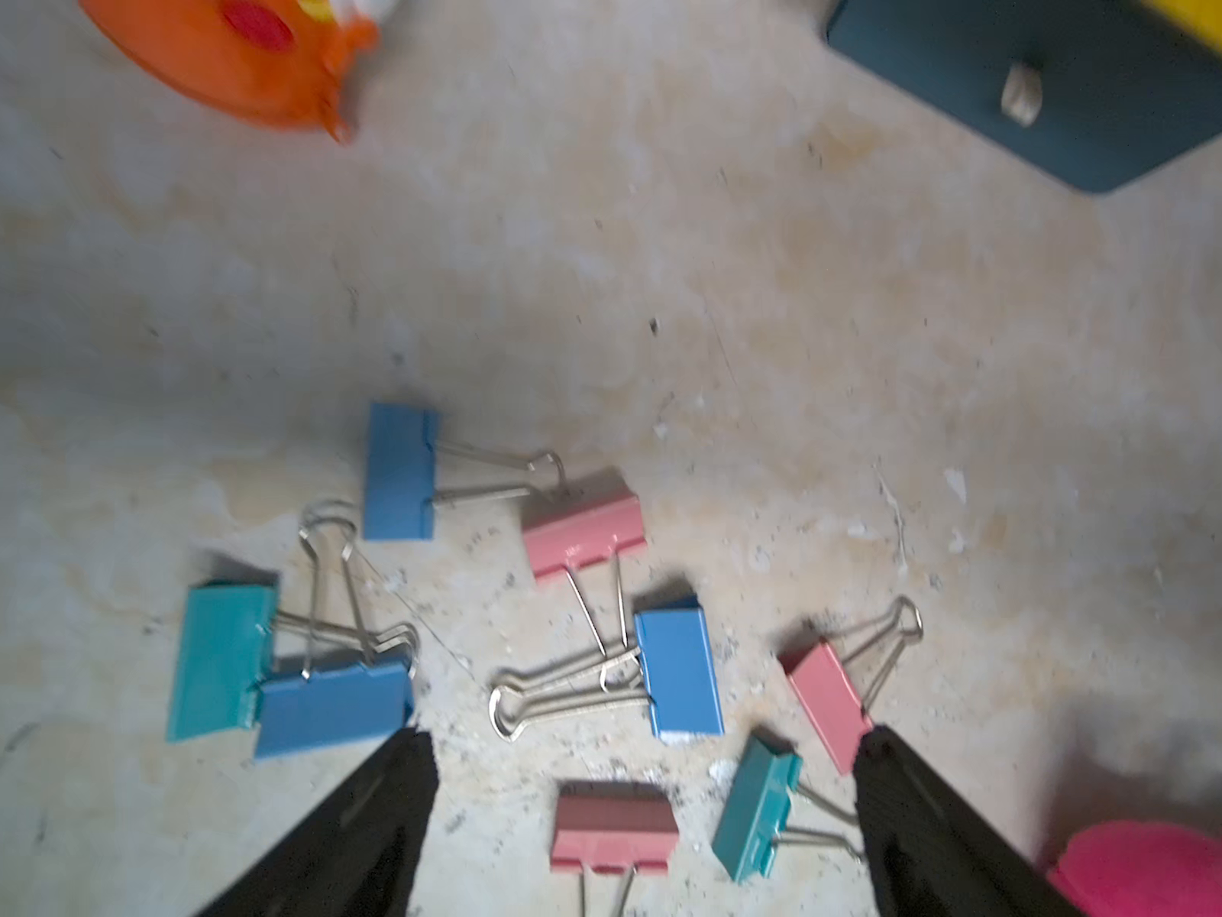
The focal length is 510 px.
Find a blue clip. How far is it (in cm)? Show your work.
Pixel: (669, 628)
Edges: (667, 608), (689, 733)
Size in the image = sqrt((689 - 667)**2 + (733 - 608)**2) = 127 px
Actual size ~ 5.1 cm
Distance = focal length * actual size / size in the image = 510 * 5.1 / 127 = 20.5 cm
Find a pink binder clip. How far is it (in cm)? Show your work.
Pixel: (612, 832)
Edges: (551, 850), (670, 857)
Size in the image = sqrt((670 - 551)**2 + (857 - 850)**2) = 119 px
Actual size ~ 5.0 cm
Distance = focal length * actual size / size in the image = 510 * 5.0 / 119 = 21.4 cm
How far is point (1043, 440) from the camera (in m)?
0.287
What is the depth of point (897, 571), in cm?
26.2
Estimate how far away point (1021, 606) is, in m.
0.276
